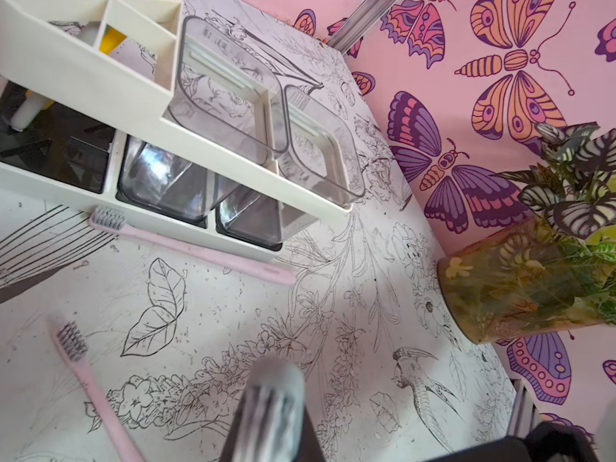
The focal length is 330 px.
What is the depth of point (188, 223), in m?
0.26
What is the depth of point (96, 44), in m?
0.15
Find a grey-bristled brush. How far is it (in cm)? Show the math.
Position in the image: (274, 393)
Opposite edges: (237, 435), (299, 447)
Size in pixels = √((299 - 237)² + (447 - 435)²) = 63 px
Real size ≈ 1.4 cm
Distance = focal length · real size / size in pixels = 330 · 1.4 / 63 = 7.3 cm
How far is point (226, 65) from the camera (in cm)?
21.5
